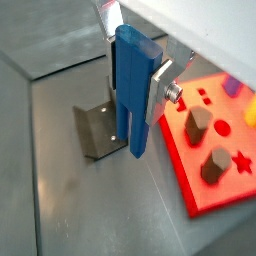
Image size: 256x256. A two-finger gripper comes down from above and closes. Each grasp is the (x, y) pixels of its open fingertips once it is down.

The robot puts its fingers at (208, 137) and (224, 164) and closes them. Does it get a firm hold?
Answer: No

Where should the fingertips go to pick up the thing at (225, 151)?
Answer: [[200, 154], [227, 183]]

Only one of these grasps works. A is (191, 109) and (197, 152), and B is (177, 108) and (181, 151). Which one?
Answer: A

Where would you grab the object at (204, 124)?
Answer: [[180, 117], [210, 136]]

